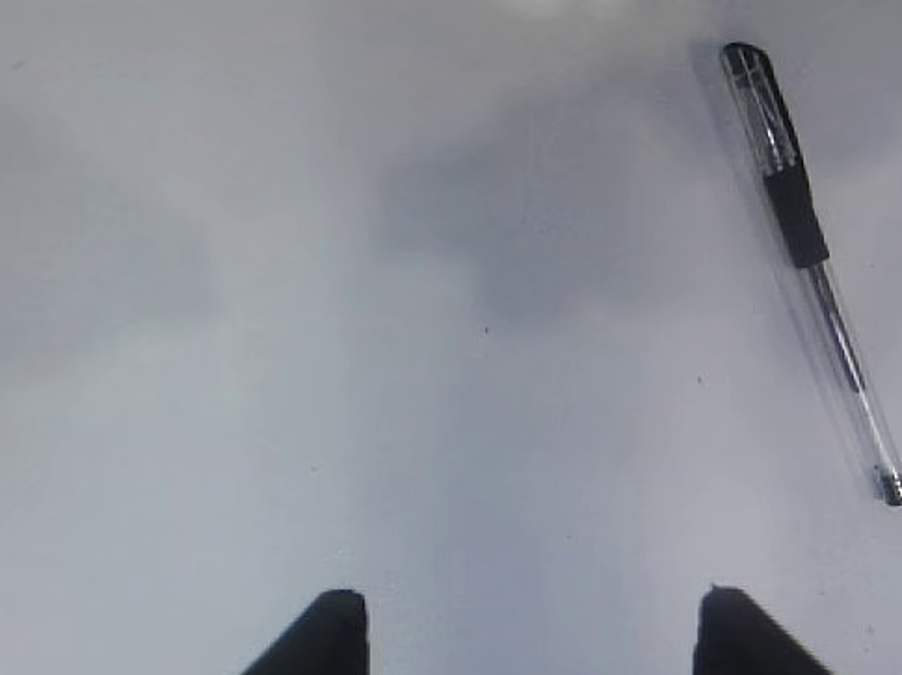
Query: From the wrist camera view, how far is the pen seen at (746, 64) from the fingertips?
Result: 20.6 cm.
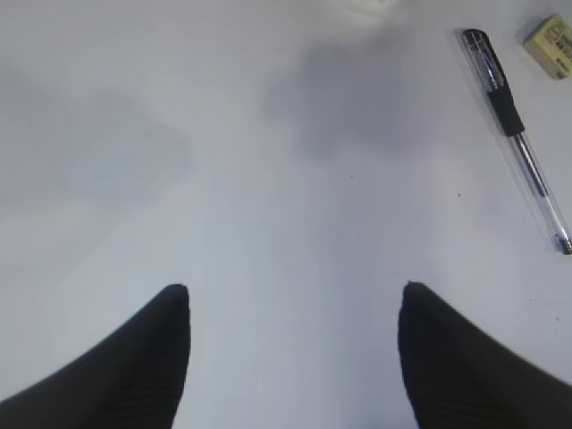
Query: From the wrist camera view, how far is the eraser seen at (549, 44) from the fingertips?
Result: 23.8 cm.
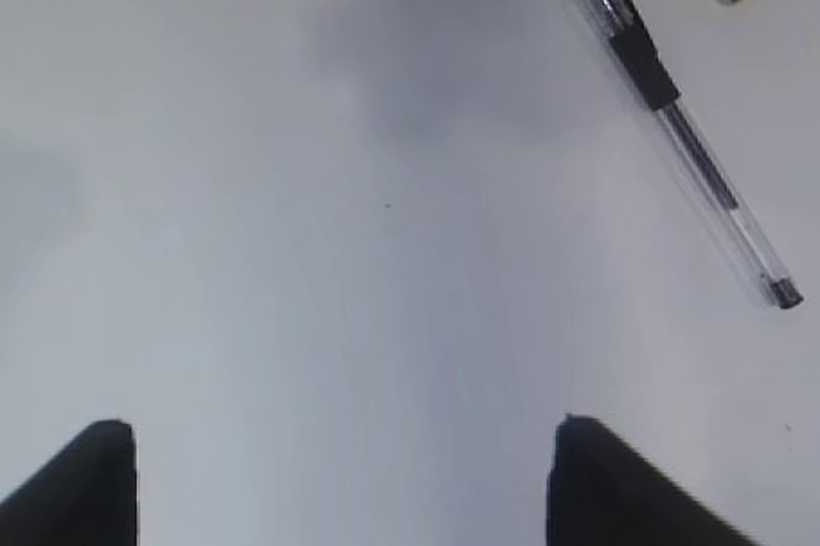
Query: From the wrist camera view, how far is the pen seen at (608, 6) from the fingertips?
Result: 23.5 cm.
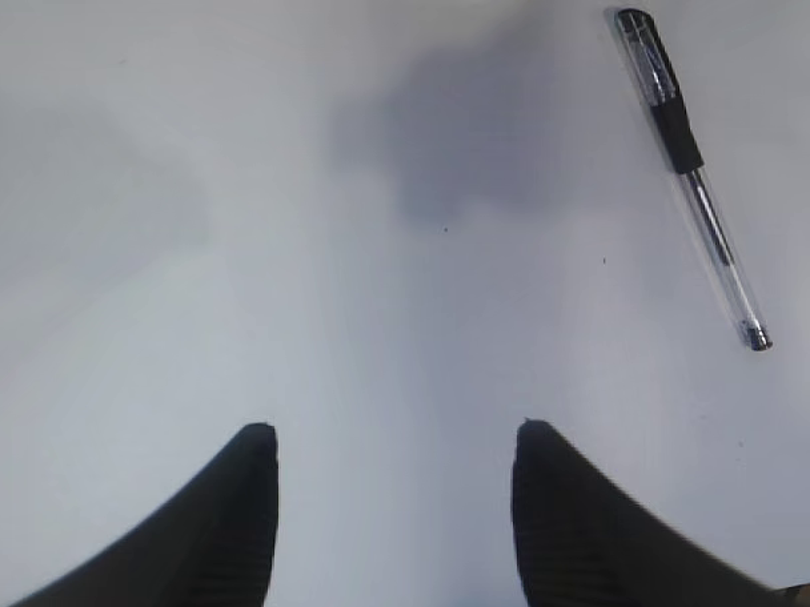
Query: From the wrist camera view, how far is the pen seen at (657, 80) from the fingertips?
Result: 20.9 cm.
